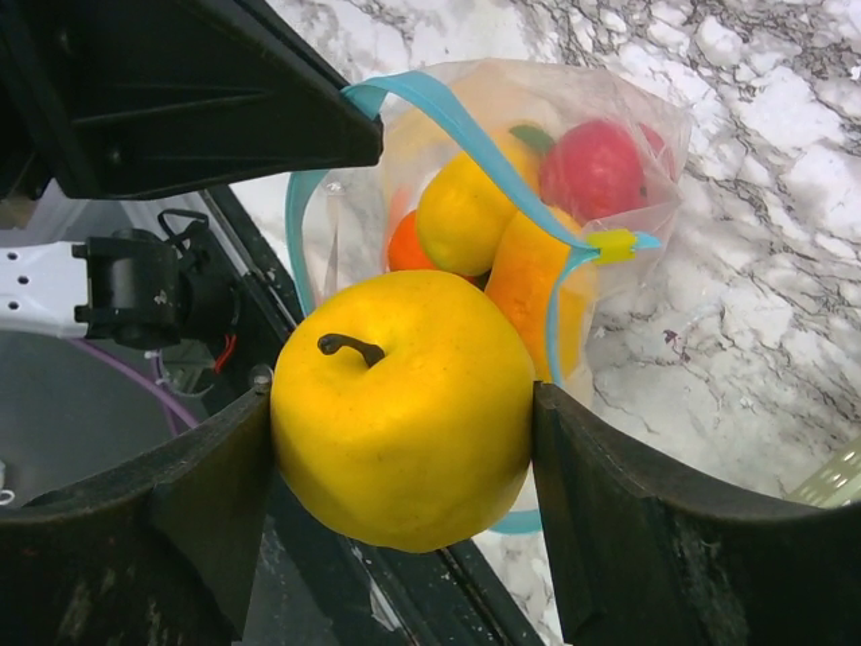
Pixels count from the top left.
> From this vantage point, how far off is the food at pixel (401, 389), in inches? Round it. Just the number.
5
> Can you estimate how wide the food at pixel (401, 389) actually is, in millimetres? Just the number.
63
